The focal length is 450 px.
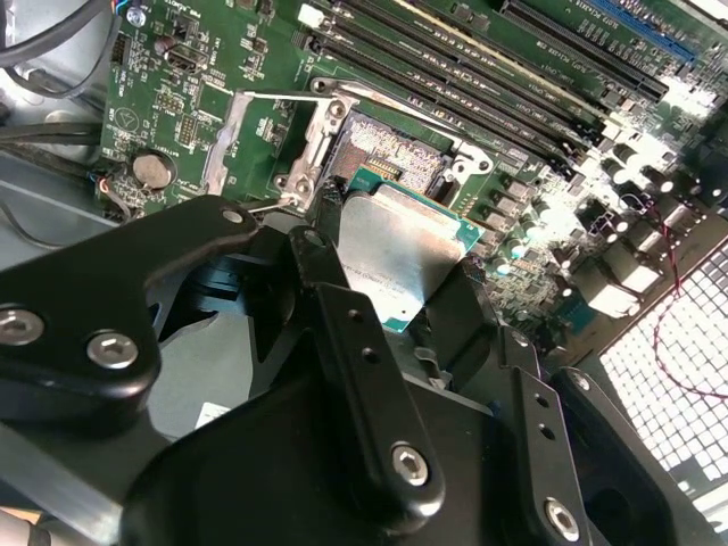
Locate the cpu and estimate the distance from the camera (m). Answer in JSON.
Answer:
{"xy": [399, 243], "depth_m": 0.142}

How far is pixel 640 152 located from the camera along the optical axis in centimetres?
23.3

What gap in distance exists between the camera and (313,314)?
0.091 meters

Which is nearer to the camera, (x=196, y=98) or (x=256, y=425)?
(x=256, y=425)

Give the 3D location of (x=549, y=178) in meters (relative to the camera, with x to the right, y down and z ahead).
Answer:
(0.102, -0.050, 0.243)

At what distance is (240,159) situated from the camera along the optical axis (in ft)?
0.795

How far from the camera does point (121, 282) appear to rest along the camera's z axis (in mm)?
74

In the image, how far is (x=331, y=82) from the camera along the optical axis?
0.216 meters

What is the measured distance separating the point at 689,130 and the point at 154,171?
0.280 meters

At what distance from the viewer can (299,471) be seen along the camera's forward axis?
64mm

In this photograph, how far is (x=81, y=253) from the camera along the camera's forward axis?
0.250ft

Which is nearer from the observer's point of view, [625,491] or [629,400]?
[625,491]

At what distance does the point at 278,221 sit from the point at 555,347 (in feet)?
0.619

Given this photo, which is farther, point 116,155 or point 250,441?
point 116,155

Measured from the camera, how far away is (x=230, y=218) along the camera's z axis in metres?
0.106

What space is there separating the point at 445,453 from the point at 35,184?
0.280m

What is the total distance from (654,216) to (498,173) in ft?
0.293

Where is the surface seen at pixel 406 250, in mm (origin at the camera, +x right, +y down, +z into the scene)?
(14, -6, 144)
